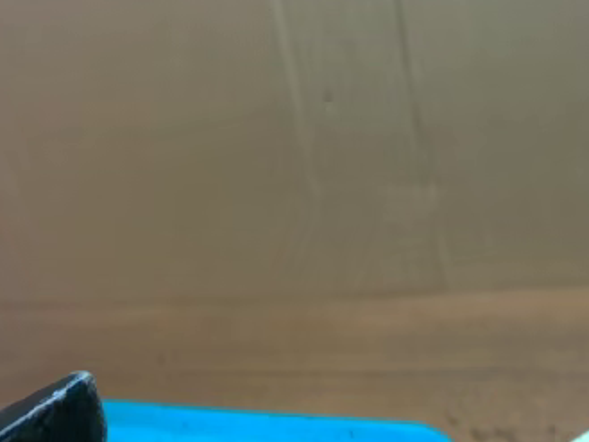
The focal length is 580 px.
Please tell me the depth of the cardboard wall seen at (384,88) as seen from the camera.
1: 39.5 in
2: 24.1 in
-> 2
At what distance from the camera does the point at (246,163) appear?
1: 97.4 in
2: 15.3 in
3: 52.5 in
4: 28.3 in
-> 4
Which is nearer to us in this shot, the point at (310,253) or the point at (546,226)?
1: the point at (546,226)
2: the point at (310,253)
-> 1
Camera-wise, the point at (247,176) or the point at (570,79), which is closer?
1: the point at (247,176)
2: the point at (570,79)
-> 2
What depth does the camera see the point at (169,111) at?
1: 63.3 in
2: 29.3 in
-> 2
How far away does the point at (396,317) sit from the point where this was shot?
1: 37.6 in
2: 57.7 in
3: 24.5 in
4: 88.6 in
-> 3
